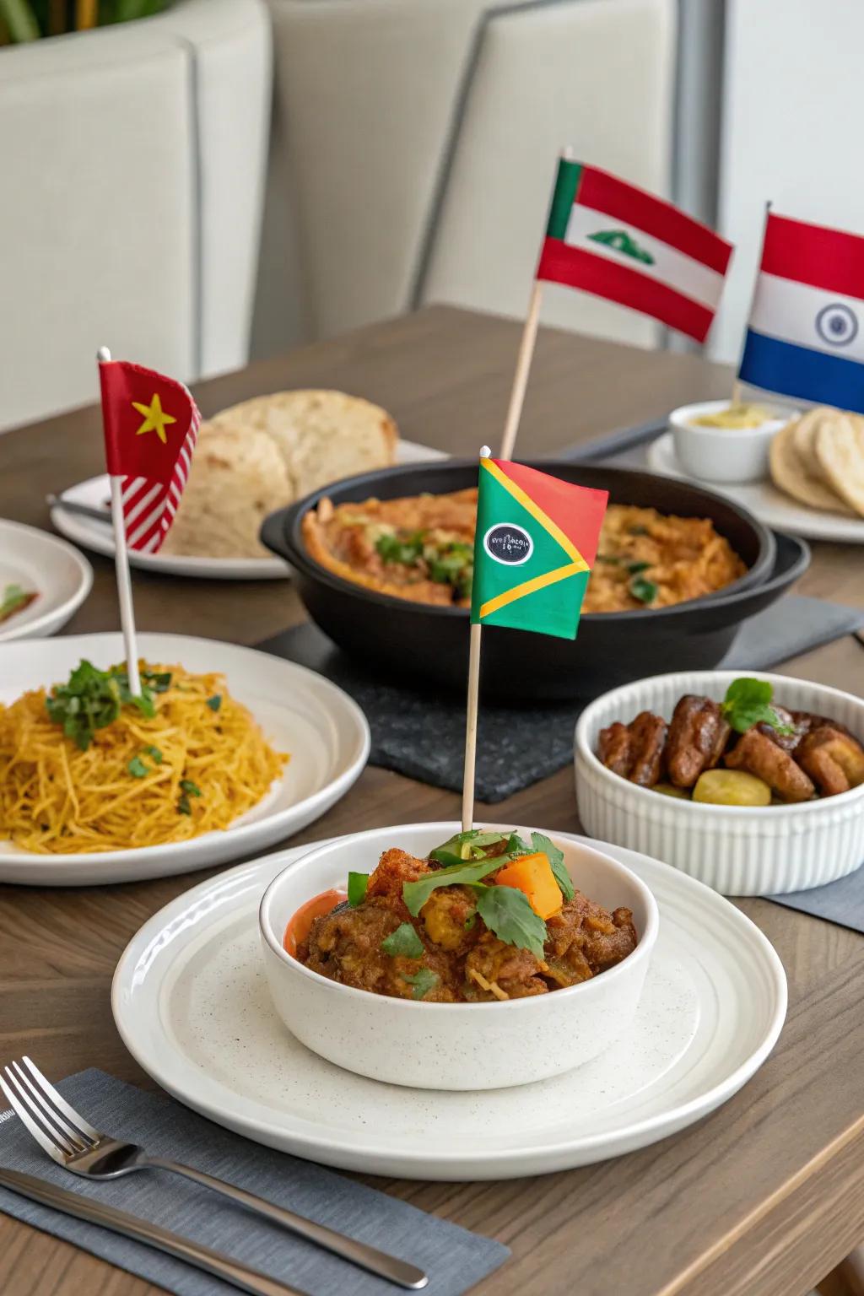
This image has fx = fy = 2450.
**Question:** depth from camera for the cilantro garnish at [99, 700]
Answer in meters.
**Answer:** The cilantro garnish at [99, 700] lies at roughly 1.199 m from the camera.

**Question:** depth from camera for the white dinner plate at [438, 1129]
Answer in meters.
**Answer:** The white dinner plate at [438, 1129] lies at roughly 0.955 m from the camera.

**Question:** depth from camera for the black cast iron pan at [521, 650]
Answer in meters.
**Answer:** The black cast iron pan at [521, 650] lies at roughly 1.257 m from the camera.

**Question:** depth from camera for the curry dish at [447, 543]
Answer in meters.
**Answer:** The curry dish at [447, 543] lies at roughly 1.362 m from the camera.

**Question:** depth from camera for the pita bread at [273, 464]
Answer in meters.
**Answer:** The pita bread at [273, 464] lies at roughly 1.522 m from the camera.

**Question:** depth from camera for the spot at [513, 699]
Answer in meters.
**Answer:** The spot at [513, 699] lies at roughly 1.306 m from the camera.

